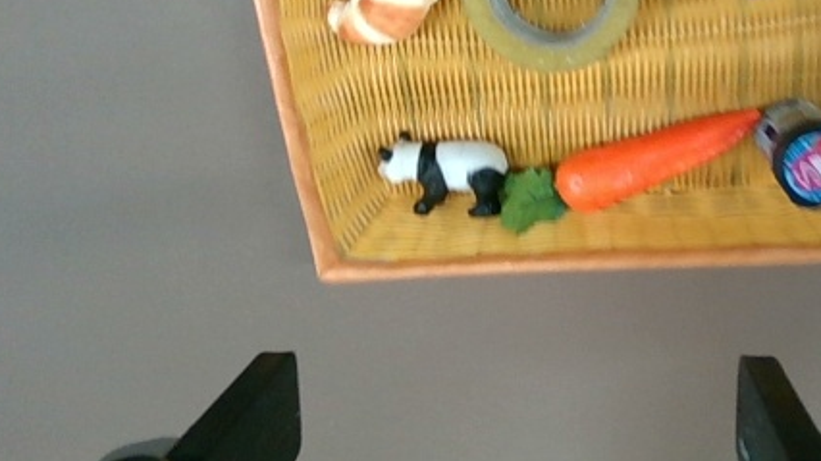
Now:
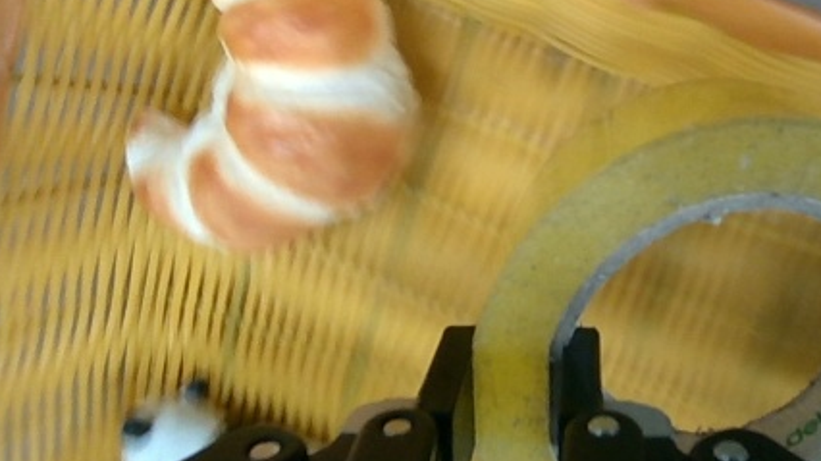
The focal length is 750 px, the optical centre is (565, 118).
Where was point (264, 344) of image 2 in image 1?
[426, 100]
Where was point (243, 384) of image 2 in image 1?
[426, 127]
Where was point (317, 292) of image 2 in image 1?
[439, 62]
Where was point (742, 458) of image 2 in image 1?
on the gripper
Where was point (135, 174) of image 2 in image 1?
[337, 26]
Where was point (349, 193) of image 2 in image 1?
out of view
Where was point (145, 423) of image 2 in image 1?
[388, 151]
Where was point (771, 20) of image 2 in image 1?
out of view
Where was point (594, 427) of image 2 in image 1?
on the gripper
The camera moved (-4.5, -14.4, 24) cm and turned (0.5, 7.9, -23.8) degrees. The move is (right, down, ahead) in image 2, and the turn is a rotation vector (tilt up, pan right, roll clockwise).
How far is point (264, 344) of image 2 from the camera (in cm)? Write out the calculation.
Match in image 1: (426, 100)
Lens distortion: small
Corrected for the turn = (426, 100) rotated by (-0.5, -7.9, 23.8) degrees = (337, 28)
Disparity in y = 28 - 344 = -316 px
Pixels from centre = 28 - 118 = -90 px
Depth = (focal length * move down - pixels from centre * move ahead) / disparity = (750 * (-14.4) - (-90) * 24) / (-316) = (-10800 - (-2160)) / (-316) = -8640 / (-316) = 27.3 cm
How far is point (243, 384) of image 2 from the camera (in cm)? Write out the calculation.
Match in image 1: (426, 127)
Lens distortion: small
Corrected for the turn = (426, 127) rotated by (-0.5, -7.9, 23.8) degrees = (326, 53)
Disparity in y = 53 - 384 = -331 px
Pixels from centre = 53 - 118 = -65 px
Depth = (focal length * move down - pixels from centre * move ahead) / disparity = (750 * (-14.4) - (-65) * 24) / (-331) = (-10800 - (-1560)) / (-331) = -9240 / (-331) = 27.9 cm
